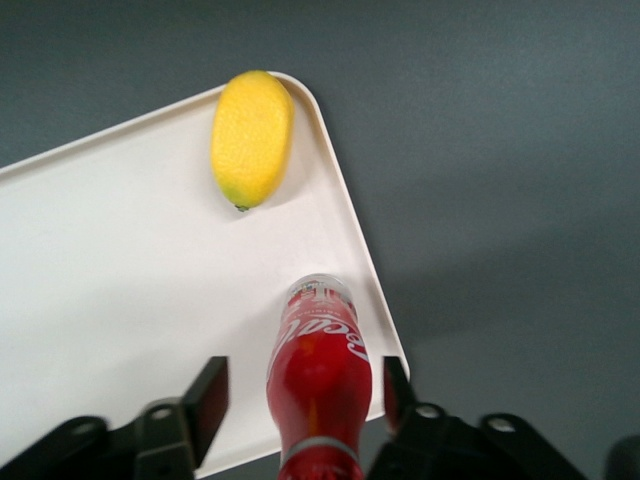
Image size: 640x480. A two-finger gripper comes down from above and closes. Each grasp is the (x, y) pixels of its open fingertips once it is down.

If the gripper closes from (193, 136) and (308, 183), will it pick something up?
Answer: Yes

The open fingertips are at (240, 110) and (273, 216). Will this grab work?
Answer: No

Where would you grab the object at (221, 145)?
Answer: [[203, 133], [307, 156]]

